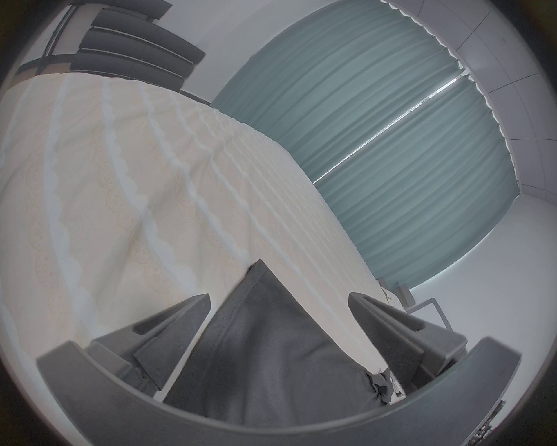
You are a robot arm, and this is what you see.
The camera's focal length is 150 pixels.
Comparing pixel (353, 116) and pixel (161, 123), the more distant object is pixel (353, 116).
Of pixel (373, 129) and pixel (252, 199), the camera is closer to pixel (252, 199).
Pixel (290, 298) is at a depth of 191 mm.
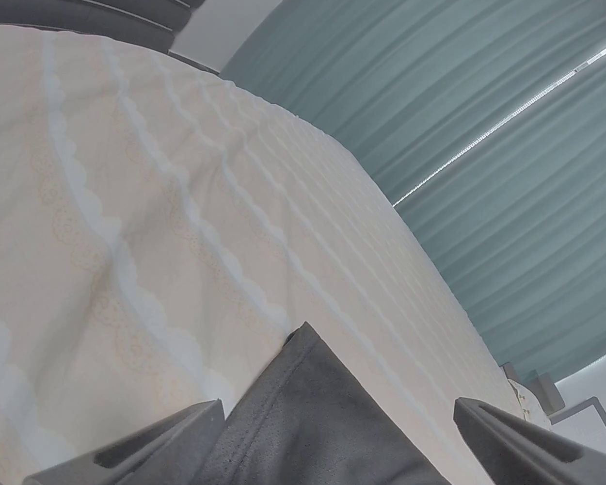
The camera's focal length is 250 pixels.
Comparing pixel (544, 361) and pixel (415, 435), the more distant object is pixel (544, 361).
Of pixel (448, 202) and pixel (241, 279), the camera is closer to pixel (241, 279).
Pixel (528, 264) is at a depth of 1108 mm.
